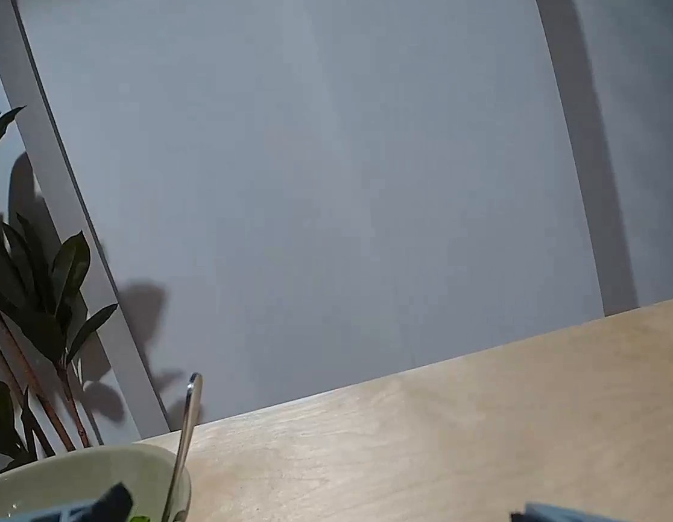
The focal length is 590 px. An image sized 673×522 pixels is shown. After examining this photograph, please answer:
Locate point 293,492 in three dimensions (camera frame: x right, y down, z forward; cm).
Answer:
(-2.9, 15.6, 38.1)

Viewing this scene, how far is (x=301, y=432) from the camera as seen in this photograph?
0.48 m

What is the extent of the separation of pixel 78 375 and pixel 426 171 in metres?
1.08

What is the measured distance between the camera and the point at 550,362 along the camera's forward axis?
1.518ft

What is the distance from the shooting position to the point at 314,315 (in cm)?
170.4

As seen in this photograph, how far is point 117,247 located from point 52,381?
0.43m

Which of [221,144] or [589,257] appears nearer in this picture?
[589,257]

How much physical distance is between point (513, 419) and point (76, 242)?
1.29 meters

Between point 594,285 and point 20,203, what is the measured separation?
148.8 centimetres

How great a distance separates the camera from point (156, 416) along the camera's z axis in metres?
1.71

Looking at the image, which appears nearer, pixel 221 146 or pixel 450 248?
pixel 450 248

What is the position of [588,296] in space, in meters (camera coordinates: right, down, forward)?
(0.639, 0.080, 1.467)

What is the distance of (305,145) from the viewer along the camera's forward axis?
1.63 m

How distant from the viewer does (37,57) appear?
5.403ft

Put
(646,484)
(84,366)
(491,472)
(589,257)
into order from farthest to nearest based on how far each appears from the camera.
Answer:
(84,366) > (589,257) > (491,472) > (646,484)

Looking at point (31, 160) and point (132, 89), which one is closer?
point (31, 160)

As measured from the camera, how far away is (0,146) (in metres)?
1.48

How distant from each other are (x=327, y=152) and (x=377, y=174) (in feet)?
0.76

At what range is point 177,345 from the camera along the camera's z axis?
68.84 inches

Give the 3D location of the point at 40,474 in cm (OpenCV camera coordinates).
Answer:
(-16.6, 11.7, 30.5)

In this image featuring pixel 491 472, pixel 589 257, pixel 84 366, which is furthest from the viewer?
pixel 84 366

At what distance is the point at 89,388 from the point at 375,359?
82.2 centimetres

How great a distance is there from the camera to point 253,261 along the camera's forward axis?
5.560 feet
